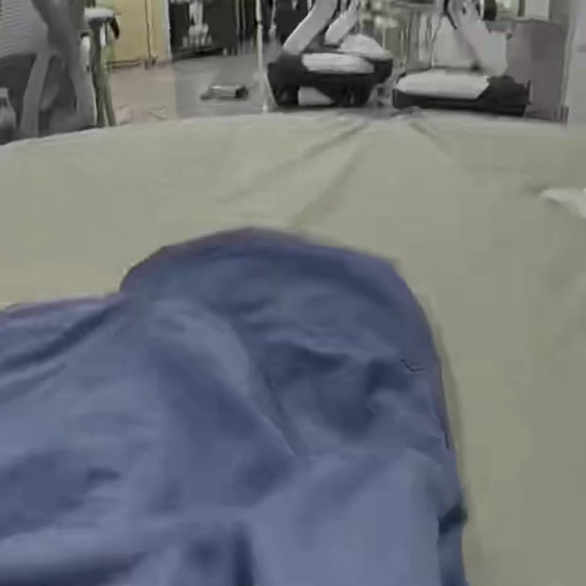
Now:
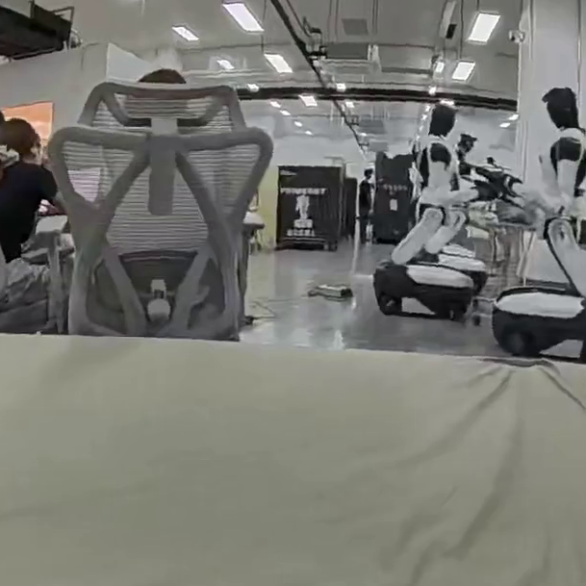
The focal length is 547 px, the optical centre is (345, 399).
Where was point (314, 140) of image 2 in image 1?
out of view
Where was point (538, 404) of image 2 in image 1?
[387, 144]
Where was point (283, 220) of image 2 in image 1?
[177, 31]
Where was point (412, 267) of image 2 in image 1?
[306, 56]
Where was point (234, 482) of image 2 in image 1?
[19, 251]
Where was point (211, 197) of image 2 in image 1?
out of view
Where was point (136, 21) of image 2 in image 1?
out of view
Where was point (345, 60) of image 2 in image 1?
out of view
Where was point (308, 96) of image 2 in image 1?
out of view
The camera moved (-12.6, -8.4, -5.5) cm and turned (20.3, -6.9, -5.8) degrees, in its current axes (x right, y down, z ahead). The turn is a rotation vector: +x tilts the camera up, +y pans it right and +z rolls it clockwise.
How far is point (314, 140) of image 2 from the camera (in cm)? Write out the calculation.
In image 1: out of view, so can't triangulate
Estimated depth ≈ 706.7 cm
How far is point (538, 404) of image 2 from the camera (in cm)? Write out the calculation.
In image 1: (387, 144)
Lens distortion: too large to triangulate
Estimated depth ≈ 82.2 cm
